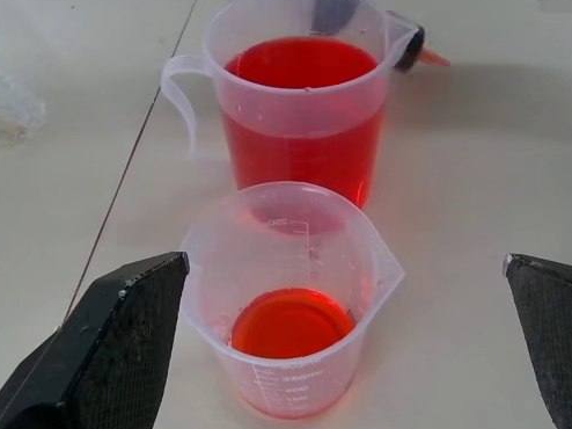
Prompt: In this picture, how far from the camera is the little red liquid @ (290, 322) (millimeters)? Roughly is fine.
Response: 218

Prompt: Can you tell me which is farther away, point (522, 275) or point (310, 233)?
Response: point (310, 233)

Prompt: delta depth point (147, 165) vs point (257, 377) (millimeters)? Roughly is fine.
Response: 129

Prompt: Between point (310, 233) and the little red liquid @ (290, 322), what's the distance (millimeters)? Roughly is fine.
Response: 46

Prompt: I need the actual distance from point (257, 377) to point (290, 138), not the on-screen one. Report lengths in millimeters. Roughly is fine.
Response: 107

